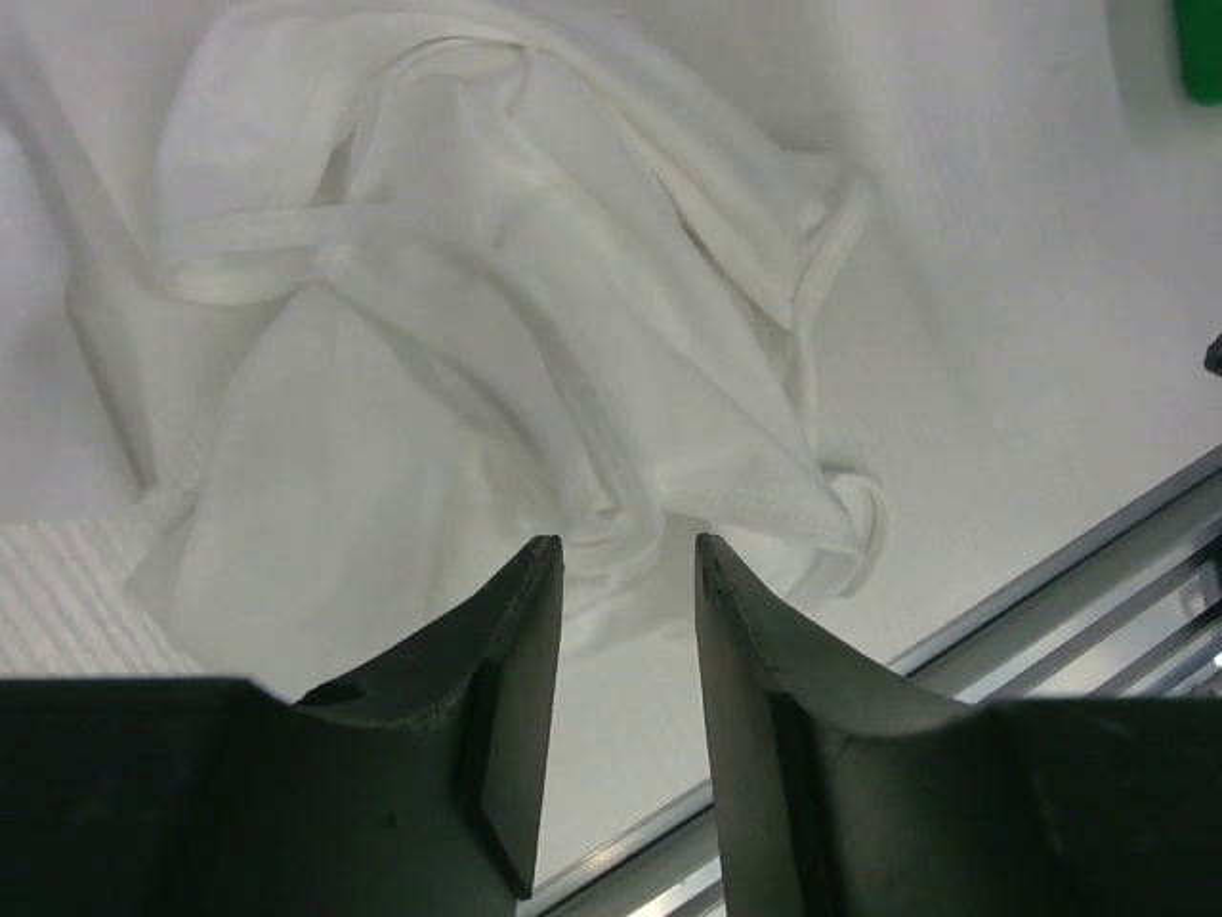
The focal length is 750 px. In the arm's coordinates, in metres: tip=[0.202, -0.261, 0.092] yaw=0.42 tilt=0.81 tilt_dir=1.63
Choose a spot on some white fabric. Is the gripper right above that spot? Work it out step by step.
White fabric: pixel (554, 268)
Going straight down, the gripper lands at: (554, 505)
Error right in the image ~ -0.006 m
Error up in the image ~ 0.060 m
Image right, in the arm's axes = (cos(yaw), sin(yaw)) = (cos(0.42), sin(0.42)) = (0.913, 0.408)
Image up, in the arm's axes = (-sin(yaw), cos(yaw)) = (-0.408, 0.913)
Move = error right * image right + error up * image up = -0.006 * (0.913, 0.408) + 0.060 * (-0.408, 0.913) = (-0.030, 0.052) m
Target = tip + move = (0.202, -0.261) + (-0.030, 0.052) = (0.172, -0.209) m
Distance to move = sqrt((-0.030)**2 + 0.052**2) = 0.060 m
Lined up (within 0.02 m)? 0.060 >= 0.02, so no
